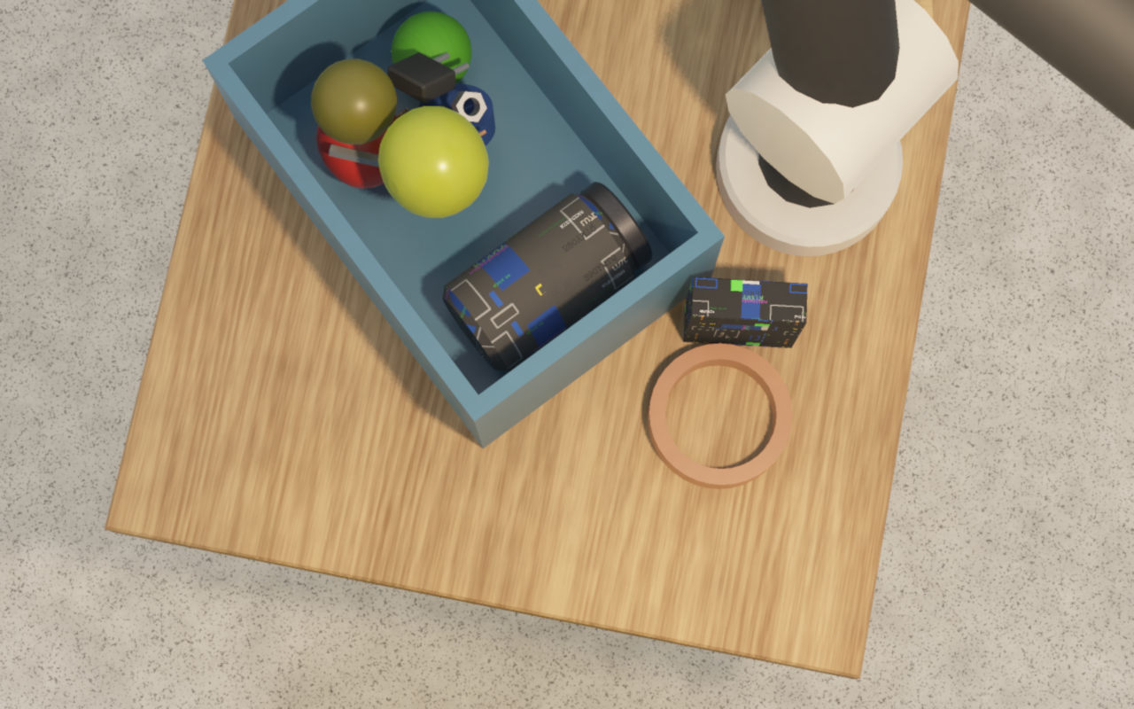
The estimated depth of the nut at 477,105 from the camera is 124cm.
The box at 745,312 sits 121cm from the camera.
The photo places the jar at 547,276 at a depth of 123cm.
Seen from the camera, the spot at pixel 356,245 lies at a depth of 119cm.
